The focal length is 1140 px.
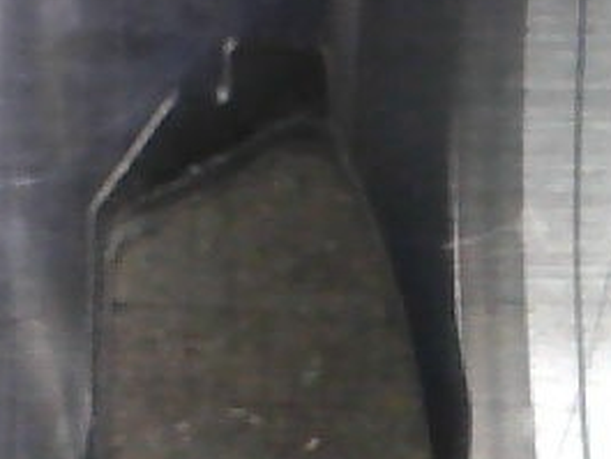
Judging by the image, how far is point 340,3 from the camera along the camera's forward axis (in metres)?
0.12

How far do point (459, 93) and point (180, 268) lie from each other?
0.04 m

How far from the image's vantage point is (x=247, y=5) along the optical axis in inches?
4.70

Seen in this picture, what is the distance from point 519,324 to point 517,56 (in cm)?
3.1

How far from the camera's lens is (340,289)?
10.9 centimetres

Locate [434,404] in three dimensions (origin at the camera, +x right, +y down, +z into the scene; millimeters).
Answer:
(15, 21, 135)

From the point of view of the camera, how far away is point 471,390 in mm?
135

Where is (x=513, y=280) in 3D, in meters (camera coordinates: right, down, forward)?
(0.024, 0.006, 0.132)

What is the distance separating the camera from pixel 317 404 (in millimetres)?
108

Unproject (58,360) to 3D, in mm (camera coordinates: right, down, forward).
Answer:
(-28, 15, 127)

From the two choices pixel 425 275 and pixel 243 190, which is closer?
pixel 243 190

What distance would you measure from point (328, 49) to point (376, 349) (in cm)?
3.4

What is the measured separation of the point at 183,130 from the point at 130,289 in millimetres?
21

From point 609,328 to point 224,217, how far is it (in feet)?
0.17

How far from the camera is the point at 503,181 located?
129 mm

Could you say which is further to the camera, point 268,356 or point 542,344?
point 542,344

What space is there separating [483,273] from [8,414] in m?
0.06

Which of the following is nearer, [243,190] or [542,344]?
[243,190]

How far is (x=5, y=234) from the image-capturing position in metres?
0.12

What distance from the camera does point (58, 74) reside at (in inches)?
4.75

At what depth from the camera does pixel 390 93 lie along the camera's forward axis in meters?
0.12
